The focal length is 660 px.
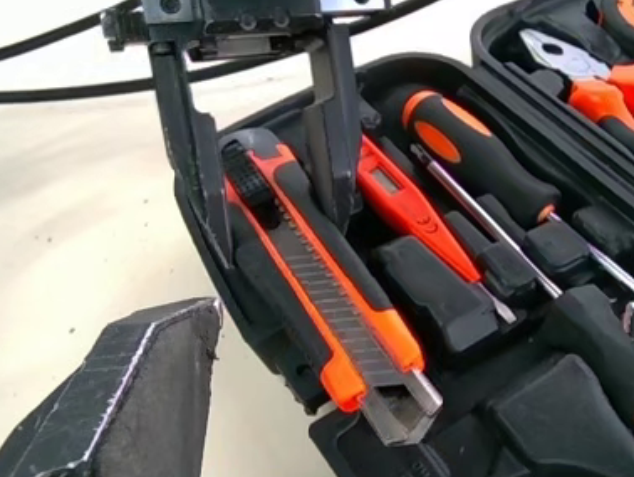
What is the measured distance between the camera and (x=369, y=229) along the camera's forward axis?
0.868 feet

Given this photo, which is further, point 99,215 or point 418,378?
point 99,215

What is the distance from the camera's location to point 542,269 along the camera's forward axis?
229mm

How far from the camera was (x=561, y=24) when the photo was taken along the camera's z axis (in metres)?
0.317

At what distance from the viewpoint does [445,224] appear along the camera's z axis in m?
0.250

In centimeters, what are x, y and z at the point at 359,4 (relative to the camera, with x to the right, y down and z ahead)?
(1.5, -7.5, 22.3)

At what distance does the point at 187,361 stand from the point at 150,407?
0.051 feet

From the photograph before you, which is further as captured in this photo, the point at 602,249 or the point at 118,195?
the point at 118,195

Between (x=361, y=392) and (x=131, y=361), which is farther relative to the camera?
(x=361, y=392)

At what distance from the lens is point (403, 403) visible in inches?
7.22

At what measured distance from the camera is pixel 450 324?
21.5 cm

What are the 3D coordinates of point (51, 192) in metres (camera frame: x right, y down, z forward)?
(-0.122, -0.021, 0.325)

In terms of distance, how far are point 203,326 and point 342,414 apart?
0.362 feet

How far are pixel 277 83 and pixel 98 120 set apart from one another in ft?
0.303

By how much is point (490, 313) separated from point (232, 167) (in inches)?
4.30

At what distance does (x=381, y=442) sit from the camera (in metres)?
0.189

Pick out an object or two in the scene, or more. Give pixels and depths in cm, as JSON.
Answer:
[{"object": "black-and-orange utility knife", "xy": [329, 291], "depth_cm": 20.8}]

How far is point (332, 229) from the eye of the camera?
22.6 centimetres
